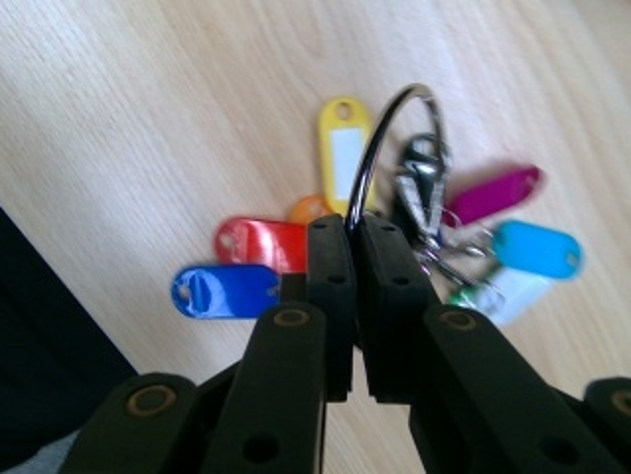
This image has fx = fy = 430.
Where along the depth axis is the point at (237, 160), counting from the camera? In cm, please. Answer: I'd say 17.1 centimeters.
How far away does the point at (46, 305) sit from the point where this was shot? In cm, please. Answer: 22.6 centimeters.
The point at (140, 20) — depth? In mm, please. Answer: Somewhere near 153 millimeters.
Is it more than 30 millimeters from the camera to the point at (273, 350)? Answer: Yes.
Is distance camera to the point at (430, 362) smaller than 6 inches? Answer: Yes.
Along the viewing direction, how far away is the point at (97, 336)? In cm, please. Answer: About 24.3 centimeters.
